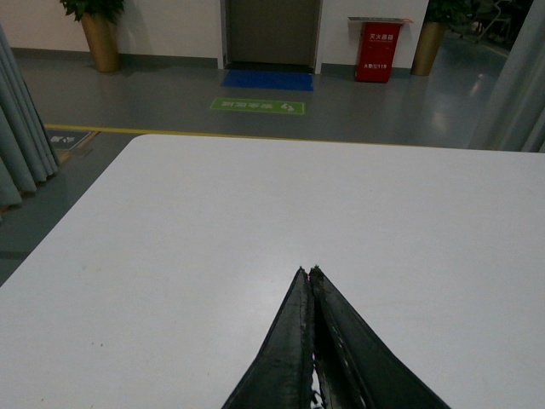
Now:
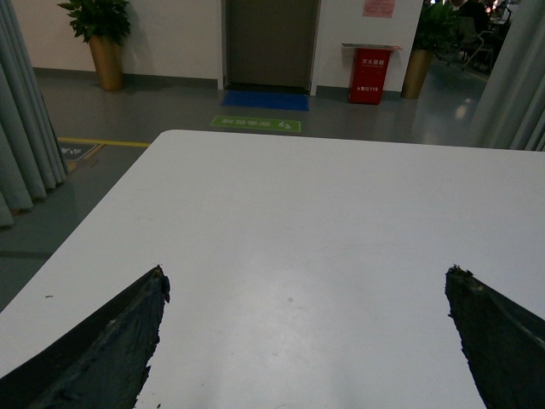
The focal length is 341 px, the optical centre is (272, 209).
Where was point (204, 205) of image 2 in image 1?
[171, 241]
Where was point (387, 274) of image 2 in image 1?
hidden
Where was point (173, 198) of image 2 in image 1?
[135, 229]
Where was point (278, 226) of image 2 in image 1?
[255, 270]
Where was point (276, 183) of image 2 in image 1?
[259, 206]
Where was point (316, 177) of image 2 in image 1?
[308, 196]
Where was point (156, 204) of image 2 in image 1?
[113, 239]
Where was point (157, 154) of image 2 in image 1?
[126, 167]
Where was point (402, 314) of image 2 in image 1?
out of view
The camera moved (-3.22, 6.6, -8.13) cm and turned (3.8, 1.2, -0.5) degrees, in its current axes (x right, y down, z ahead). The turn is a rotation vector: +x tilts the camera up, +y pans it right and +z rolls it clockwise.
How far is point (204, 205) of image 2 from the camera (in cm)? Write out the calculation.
In image 1: (171, 241)
Lens distortion: small
With the camera's turn undone = (171, 241) rotated by (-3.8, -1.2, 0.5) degrees = (162, 263)
Disparity in y = 263 - 205 = 58 px
Pixels from centre = 263 - 209 = 54 px
Depth = (focal length * move down - pixels from centre * move ahead) / disparity = (341 * 6.6 - 54 * (-8.13)) / 58 = (2250.6 - (-439.02)) / 58 = 2689.62 / 58 = 46.4 cm
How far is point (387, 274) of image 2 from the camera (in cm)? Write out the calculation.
In image 1: hidden, so can't triangulate
Depth ≈ 35.6 cm
